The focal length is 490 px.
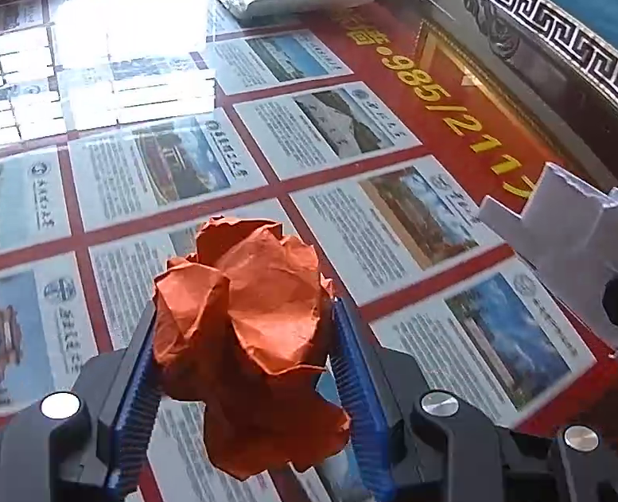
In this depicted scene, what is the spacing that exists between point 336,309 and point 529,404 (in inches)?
5.21

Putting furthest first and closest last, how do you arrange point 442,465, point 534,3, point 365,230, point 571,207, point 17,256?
point 534,3 → point 365,230 → point 17,256 → point 571,207 → point 442,465

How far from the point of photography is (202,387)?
0.096 metres

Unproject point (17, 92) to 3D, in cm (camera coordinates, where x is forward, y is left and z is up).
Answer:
(27.0, 19.2, 10.2)

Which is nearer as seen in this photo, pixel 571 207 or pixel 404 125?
pixel 571 207

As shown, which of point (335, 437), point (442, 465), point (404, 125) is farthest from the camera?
point (404, 125)

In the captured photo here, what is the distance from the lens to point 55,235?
208 mm

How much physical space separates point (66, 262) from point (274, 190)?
108 millimetres

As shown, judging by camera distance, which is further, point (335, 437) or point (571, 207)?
point (571, 207)

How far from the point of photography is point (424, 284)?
0.223m

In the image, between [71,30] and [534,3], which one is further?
[534,3]

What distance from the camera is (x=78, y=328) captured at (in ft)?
0.601

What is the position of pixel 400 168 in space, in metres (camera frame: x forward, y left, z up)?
(0.270, -0.052, 0.045)

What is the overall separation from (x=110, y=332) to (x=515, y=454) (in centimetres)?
16.0

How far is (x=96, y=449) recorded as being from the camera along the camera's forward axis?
0.231ft

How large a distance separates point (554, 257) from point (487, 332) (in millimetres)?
73

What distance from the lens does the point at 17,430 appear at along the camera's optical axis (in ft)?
0.216

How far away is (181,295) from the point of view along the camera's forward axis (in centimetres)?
9.9

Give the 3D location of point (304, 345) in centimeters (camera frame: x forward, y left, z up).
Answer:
(9.8, 0.1, -1.9)

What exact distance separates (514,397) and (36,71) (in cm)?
34.8

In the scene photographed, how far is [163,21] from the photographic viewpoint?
0.346 meters

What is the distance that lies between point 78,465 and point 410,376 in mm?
62

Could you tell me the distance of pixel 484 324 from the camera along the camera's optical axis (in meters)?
0.214
